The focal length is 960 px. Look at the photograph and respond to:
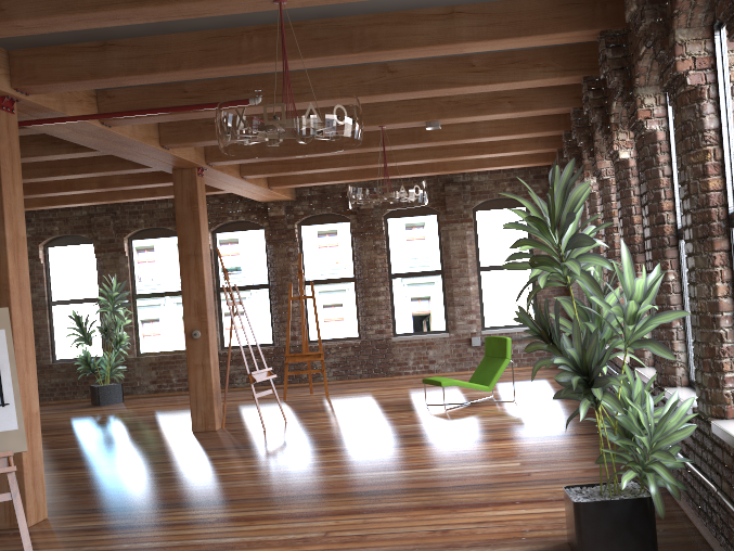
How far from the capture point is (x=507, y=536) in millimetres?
5531

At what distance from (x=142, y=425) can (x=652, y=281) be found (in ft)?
29.6

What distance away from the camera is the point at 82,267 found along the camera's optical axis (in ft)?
55.4

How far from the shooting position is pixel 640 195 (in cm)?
768

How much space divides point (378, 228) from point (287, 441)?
6.51 meters

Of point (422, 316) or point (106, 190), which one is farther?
point (422, 316)

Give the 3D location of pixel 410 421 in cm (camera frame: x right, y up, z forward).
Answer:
(49, -163, 1069)

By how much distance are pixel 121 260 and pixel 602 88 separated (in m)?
10.7

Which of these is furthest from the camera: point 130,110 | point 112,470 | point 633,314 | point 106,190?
point 106,190

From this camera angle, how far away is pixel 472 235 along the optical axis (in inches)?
622

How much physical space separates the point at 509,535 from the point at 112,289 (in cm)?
1227

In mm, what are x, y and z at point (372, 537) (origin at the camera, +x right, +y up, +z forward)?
(35, -1582, 5808)

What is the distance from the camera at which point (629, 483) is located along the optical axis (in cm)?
527

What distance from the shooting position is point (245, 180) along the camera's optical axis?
13.1 meters

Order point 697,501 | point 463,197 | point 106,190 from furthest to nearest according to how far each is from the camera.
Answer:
point 463,197, point 106,190, point 697,501

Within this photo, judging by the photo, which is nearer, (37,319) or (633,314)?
(633,314)

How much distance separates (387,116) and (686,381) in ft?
14.8

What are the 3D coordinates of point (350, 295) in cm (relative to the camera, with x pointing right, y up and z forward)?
(-27, -34, 1618)

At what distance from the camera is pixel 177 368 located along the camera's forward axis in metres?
16.5

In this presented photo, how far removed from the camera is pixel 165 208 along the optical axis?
16447 mm

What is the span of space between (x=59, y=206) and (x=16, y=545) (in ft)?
30.0

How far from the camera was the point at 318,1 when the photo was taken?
17.8 feet

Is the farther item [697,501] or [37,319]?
[37,319]
